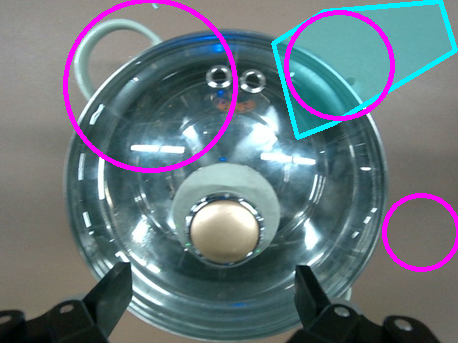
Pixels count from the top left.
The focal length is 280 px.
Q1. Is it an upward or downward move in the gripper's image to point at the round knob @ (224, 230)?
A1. up

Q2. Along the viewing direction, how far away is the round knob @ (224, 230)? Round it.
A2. about 0.15 meters

